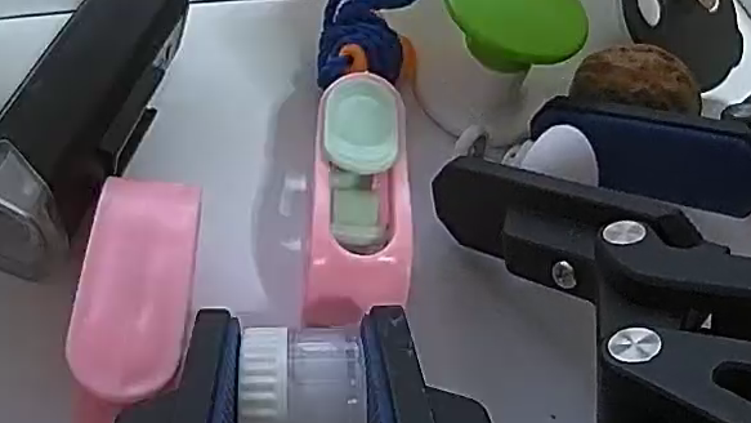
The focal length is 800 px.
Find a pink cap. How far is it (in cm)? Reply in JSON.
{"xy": [134, 286], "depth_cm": 11.7}
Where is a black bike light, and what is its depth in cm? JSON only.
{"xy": [74, 132], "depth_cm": 13.3}
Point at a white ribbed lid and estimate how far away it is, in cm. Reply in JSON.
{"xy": [264, 410], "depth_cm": 10.2}
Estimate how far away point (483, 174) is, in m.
0.143
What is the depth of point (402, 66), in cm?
18.0
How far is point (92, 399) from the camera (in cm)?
10.8
